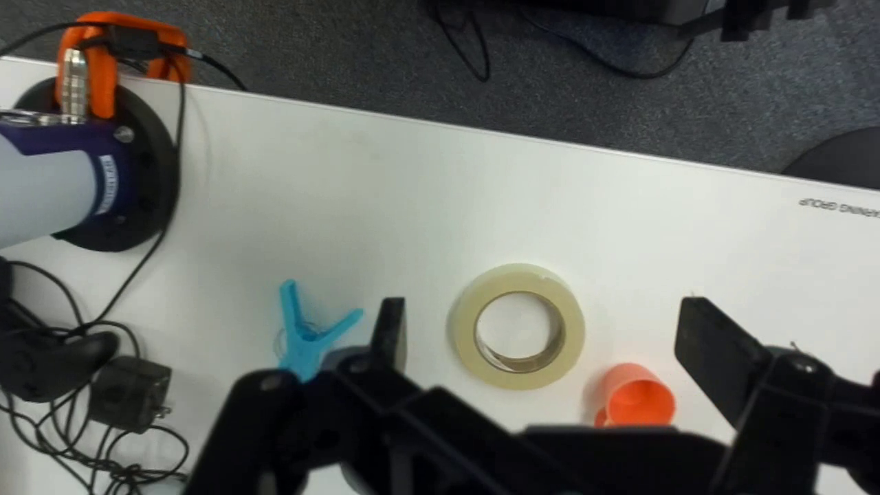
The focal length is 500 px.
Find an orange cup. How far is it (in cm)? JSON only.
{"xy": [636, 396], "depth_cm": 48.2}
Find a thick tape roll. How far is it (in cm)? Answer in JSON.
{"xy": [520, 373], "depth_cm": 46.6}
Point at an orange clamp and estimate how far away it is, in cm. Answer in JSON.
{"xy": [102, 62], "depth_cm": 41.9}
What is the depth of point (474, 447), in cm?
8.3
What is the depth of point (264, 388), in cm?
10.4
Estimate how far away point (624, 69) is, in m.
1.12
